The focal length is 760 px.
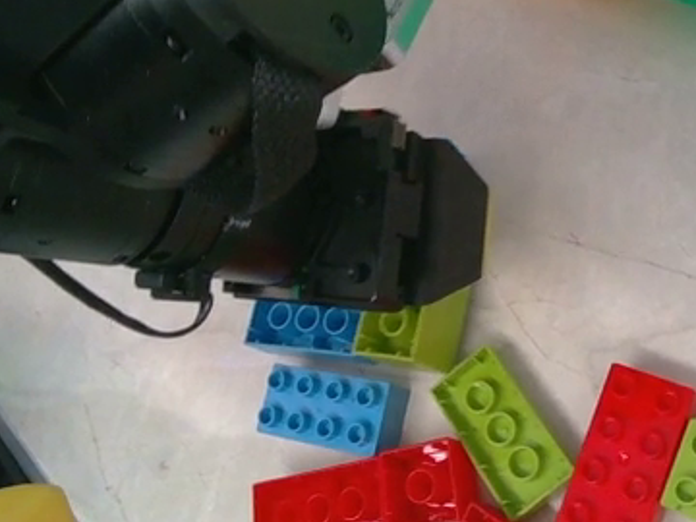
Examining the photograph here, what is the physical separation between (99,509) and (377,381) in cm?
18.3

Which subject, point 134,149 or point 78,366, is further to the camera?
point 78,366

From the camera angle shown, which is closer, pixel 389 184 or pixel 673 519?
pixel 389 184

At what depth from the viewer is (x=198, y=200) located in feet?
0.693

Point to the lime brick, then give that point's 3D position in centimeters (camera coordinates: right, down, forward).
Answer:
(422, 331), at (3.0, 2.8, 30.5)

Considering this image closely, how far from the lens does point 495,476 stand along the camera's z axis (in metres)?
0.294

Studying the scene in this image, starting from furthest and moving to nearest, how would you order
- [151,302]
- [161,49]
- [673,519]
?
[151,302] > [673,519] > [161,49]

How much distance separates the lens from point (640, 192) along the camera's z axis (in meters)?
0.308

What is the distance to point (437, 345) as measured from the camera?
31.6 cm

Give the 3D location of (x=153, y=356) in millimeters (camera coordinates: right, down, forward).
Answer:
(-104, 52, 430)

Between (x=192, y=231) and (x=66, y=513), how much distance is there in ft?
0.410

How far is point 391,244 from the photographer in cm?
23.6

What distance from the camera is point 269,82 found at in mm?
140

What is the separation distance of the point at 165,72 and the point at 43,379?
0.374m

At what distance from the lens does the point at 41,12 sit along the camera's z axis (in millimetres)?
138

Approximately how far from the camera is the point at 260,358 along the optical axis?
0.390 metres

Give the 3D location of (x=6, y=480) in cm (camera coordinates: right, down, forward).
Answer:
(-18.7, 12.1, 44.7)

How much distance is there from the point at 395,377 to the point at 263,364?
7.6cm
